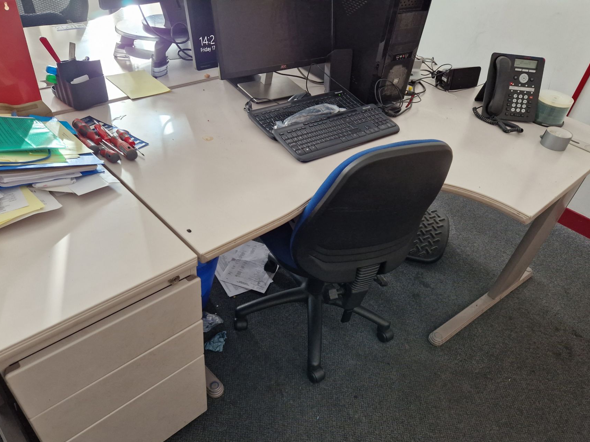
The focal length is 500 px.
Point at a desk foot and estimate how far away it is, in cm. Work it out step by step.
Position in the image: (472, 313)
Endpoints: (430, 342), (532, 271)
Size in the image = √((532 - 430)² + (342 - 271)²) = 124 px
Physical size ≈ 52.1 cm
Depth = focal length × physical size / size in the image = 500 × 52.1 / 124 = 210.1 cm
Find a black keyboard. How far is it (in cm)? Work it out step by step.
Position in the image: (334, 132)
Endpoints: (281, 143), (392, 120)
Size in the image = √((392 - 281)² + (143 - 120)²) = 113 px
Physical size ≈ 36.6 cm
Depth = focal length × physical size / size in the image = 500 × 36.6 / 113 = 161.9 cm
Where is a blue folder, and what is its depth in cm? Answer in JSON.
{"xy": [42, 166], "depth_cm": 124.0}
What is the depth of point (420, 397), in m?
1.856
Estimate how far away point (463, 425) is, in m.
1.793
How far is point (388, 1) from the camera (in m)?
1.641
